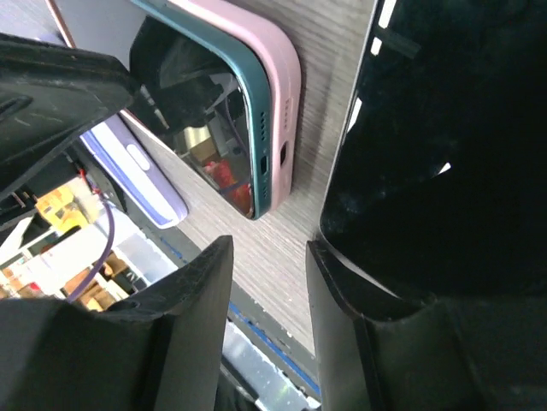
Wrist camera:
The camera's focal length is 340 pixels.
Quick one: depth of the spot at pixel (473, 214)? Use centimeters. I'd say 7.6 cm.
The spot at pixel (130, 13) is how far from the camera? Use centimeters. The camera is 11.1 cm from the spot at pixel (130, 13).
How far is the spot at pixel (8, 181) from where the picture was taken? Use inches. Maybe 5.2 in.
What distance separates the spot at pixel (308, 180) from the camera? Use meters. Looks like 0.124 m.
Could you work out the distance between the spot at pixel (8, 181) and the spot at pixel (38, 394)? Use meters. Roughly 0.133 m in a straight line.
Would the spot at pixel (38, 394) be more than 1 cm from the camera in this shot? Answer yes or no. Yes.
